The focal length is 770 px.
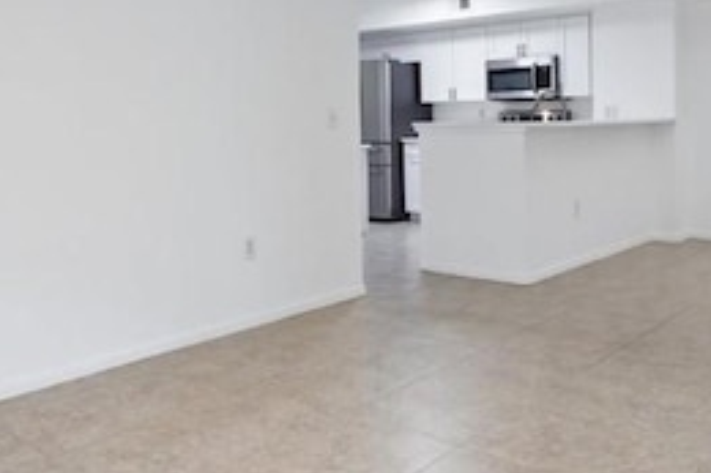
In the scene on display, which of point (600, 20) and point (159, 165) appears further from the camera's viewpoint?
point (600, 20)

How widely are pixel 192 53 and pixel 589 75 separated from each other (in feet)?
15.1

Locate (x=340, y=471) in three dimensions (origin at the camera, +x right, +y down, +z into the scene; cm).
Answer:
(-6, 75, 264)

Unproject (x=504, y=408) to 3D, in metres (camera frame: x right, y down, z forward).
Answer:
(0.57, 0.65, 3.18)

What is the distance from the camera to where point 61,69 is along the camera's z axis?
3.26 meters

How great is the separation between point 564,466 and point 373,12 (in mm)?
6299

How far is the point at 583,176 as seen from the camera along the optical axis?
606 cm

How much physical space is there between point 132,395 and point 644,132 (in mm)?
5297

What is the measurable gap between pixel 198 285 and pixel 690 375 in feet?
7.62

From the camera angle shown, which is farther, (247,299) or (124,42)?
(247,299)

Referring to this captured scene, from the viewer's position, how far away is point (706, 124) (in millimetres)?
7034

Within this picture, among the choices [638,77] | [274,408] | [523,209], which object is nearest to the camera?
[274,408]

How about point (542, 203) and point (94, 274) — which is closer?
point (94, 274)

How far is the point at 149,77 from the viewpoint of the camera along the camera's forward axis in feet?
11.8

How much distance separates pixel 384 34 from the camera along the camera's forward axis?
28.3 feet

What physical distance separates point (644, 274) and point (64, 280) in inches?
159

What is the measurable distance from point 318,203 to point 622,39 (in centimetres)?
387

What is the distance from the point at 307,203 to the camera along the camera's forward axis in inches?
179

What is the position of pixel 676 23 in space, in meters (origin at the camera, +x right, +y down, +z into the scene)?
(2.79, -1.89, 6.76)

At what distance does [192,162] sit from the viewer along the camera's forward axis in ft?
12.7

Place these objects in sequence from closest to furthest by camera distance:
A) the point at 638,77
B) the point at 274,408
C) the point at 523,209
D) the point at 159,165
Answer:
the point at 274,408 → the point at 159,165 → the point at 523,209 → the point at 638,77

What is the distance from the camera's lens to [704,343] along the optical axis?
4054 mm

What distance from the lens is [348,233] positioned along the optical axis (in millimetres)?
4851
